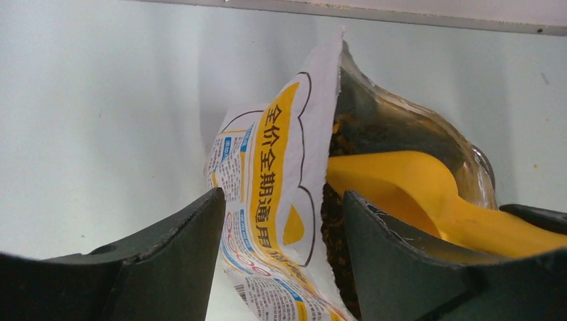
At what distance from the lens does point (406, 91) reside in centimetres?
51.9

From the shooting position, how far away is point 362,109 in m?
0.198

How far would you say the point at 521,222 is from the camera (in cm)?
13.9

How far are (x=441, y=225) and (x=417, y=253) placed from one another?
0.104m

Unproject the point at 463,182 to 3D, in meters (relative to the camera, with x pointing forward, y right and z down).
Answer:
(0.193, 0.120, 0.014)

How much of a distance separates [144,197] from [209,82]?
0.194m

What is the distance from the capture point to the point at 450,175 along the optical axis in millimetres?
177

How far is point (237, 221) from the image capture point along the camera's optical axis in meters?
0.228

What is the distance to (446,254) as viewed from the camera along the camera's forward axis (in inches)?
2.67

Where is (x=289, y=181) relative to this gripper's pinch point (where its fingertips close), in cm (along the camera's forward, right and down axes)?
(2.0, 0.5, -0.6)

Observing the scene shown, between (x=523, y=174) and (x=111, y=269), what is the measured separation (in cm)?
71.8

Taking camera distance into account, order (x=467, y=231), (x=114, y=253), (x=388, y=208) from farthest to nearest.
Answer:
(x=388, y=208) → (x=467, y=231) → (x=114, y=253)

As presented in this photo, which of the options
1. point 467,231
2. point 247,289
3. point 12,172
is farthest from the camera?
point 12,172

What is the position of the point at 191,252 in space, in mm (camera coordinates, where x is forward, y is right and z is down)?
(99, -32, 31)

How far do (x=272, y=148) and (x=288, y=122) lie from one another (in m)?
0.020

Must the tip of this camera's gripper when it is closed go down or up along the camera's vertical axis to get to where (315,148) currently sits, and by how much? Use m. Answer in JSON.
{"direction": "up", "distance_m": 0.025}

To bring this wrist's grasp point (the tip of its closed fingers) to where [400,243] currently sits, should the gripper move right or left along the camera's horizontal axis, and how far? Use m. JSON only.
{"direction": "right", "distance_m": 0.034}

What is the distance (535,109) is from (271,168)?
2.203 feet

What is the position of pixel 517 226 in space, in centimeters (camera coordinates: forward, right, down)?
(13.8, 11.2, 3.2)

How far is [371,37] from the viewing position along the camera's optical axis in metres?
0.512

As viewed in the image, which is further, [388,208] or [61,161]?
[61,161]

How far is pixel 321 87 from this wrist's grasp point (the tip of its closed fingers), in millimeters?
72

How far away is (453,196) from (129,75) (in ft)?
1.413

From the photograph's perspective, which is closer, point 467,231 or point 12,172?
point 467,231

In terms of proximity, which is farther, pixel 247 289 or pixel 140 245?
pixel 247 289

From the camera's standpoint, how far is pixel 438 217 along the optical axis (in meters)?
0.161

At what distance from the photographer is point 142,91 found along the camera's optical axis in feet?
1.360
